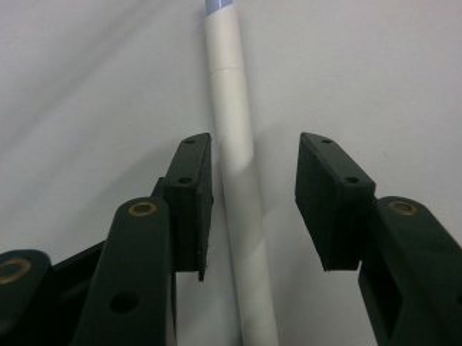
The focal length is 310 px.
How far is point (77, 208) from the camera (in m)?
0.116
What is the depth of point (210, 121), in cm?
12.2
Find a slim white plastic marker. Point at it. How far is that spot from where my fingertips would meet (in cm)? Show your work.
Where the fingertips would meet: at (261, 178), depth ≈ 11.2 cm
Slim white plastic marker: at (238, 188), depth ≈ 11.2 cm
Forward = object depth - fingertip depth = 11.2 - 11.2 = 0.0 cm
Right of the fingertips ≈ -0.8 cm
Down from the fingertips ≈ 0.3 cm
Distance = sqrt(forward^2 + right^2 + down^2) = sqrt(0.0^2 + (-0.8)^2 + 0.3^2) = 0.9 cm
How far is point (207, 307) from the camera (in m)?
0.120
